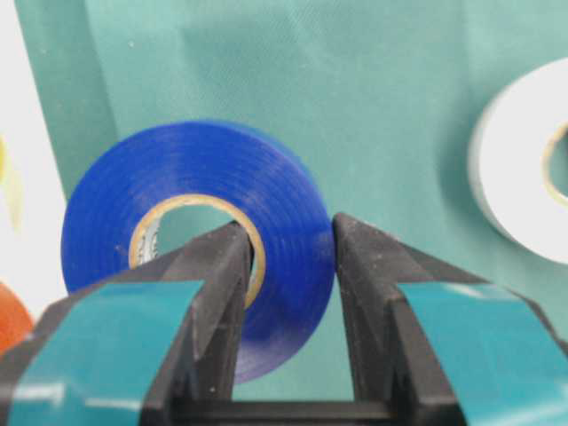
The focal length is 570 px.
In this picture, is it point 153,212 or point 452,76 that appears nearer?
point 153,212

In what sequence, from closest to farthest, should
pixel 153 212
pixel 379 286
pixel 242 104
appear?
pixel 379 286, pixel 153 212, pixel 242 104

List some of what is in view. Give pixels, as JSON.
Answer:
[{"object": "blue tape", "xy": [200, 163]}]

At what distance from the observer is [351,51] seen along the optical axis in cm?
22.3

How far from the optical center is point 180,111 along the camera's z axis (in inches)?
9.03

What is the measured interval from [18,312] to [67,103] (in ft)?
0.289

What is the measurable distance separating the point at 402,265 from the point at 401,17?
147 mm

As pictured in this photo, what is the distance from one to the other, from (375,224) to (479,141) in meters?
0.051

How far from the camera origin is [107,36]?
0.228 m

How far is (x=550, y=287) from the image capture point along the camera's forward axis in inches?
9.00

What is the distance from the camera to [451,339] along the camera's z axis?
7.2 centimetres

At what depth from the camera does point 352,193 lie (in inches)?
9.02

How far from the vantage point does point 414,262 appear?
0.356 ft

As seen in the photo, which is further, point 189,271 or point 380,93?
point 380,93

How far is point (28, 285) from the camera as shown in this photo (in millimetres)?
240

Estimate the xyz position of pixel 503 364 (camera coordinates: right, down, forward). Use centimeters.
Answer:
(2.7, 1.8, 6.6)

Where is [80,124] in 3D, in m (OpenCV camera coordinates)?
(-0.080, -0.035, 0.232)

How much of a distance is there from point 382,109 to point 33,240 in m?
0.155
